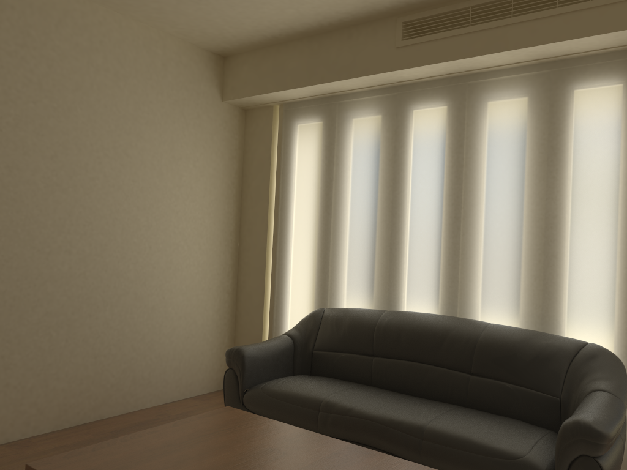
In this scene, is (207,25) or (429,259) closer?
(429,259)

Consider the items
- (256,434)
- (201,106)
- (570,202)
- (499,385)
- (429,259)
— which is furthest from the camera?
(201,106)

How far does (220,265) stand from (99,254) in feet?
3.93

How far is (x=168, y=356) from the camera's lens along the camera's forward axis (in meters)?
4.46

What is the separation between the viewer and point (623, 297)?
124 inches

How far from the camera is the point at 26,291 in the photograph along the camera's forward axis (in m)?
3.53

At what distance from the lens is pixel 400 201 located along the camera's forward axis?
406 cm

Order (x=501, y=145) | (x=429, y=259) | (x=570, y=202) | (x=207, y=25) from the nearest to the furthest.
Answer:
(x=570, y=202)
(x=501, y=145)
(x=429, y=259)
(x=207, y=25)

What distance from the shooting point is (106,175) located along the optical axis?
3972 mm

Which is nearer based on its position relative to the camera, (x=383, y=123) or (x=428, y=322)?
(x=428, y=322)

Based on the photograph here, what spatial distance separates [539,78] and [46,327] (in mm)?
3637

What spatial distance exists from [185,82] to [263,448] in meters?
3.24

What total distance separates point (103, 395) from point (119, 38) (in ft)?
8.67

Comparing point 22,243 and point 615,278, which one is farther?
point 22,243

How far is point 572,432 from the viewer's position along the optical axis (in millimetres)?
2351

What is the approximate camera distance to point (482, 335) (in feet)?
10.8

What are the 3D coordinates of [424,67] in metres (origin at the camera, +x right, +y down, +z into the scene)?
(0.76, -1.15, 3.70)

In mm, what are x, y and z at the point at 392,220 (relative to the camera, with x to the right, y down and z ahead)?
(594, -113, 4097)

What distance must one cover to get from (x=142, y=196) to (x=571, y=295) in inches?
123

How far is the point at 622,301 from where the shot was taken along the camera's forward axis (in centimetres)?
316

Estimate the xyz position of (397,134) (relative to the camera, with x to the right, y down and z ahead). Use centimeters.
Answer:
(63, -76, 410)

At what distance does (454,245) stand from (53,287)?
109 inches

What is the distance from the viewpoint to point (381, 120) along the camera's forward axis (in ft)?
13.7
